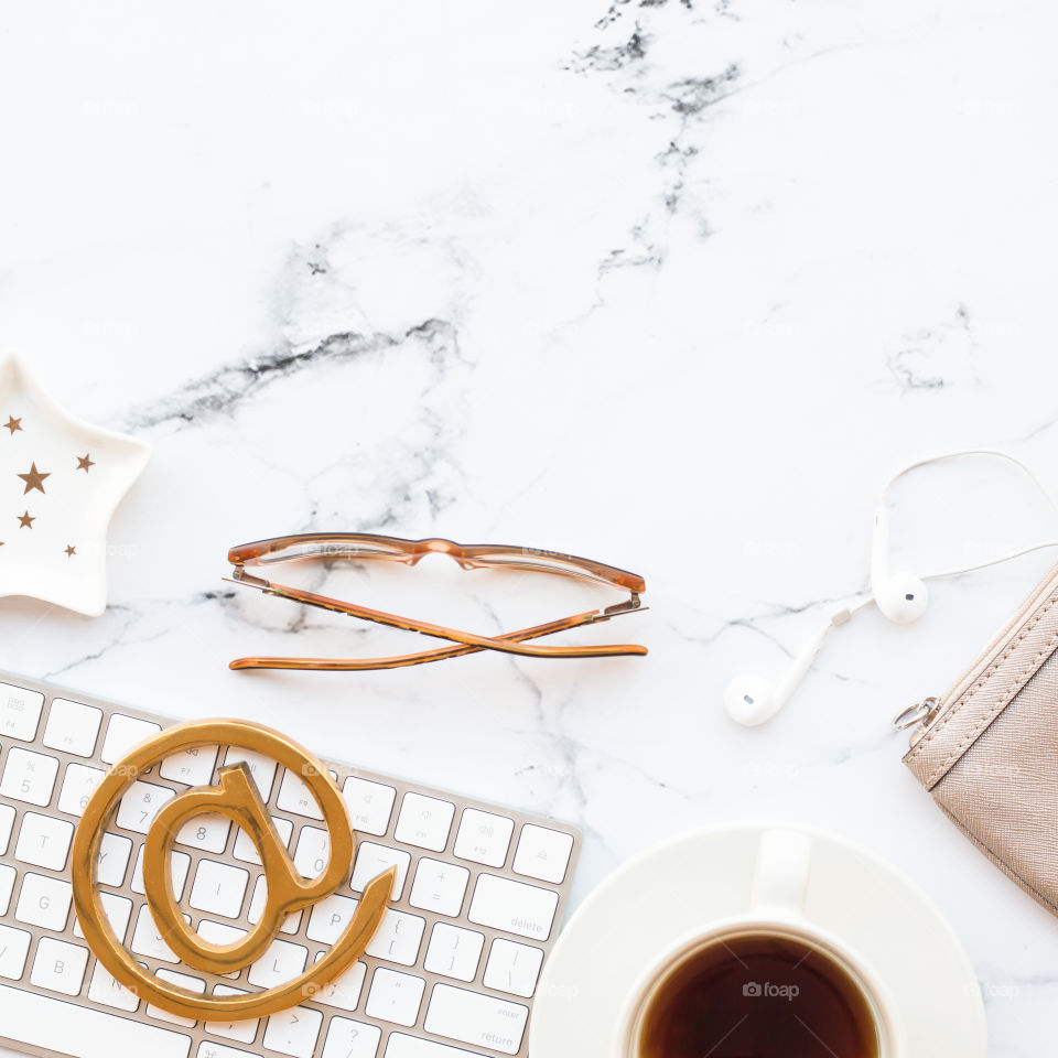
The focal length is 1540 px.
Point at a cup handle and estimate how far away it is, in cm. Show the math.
Position in the image: (781, 871)
Endpoints: (776, 908), (788, 830)
Size in pixels = sqrt((788 - 776)^2 + (908 - 830)^2) = 79 px
Real size ≈ 2.3 cm
Distance from the camera = focal length * real size / size in pixels = 1540 * 2.3 / 79 = 44.8 cm
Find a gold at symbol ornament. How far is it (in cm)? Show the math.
Position in the image: (272, 861)
Endpoints: (127, 755), (319, 989)
Size in pixels = sqrt((319 - 127)^2 + (989 - 755)^2) = 303 px
Real size ≈ 9.6 cm
Distance from the camera = focal length * real size / size in pixels = 1540 * 9.6 / 303 = 48.8 cm
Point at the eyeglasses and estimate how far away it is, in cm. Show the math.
Position in the image: (414, 556)
Endpoints: (226, 579), (639, 608)
Size in pixels = sqrt((639 - 226)^2 + (608 - 579)^2) = 414 px
Real size ≈ 13.3 cm
Distance from the camera = focal length * real size / size in pixels = 1540 * 13.3 / 414 = 49.5 cm
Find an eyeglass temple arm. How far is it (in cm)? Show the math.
Position in the image: (441, 629)
Endpoints: (233, 580), (643, 652)
Size in pixels = sqrt((643 - 233)^2 + (652 - 580)^2) = 416 px
Real size ≈ 13.4 cm
Distance from the camera = focal length * real size / size in pixels = 1540 * 13.4 / 416 = 49.6 cm
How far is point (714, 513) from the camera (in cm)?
50.6
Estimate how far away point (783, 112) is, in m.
0.506
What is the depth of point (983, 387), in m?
0.507
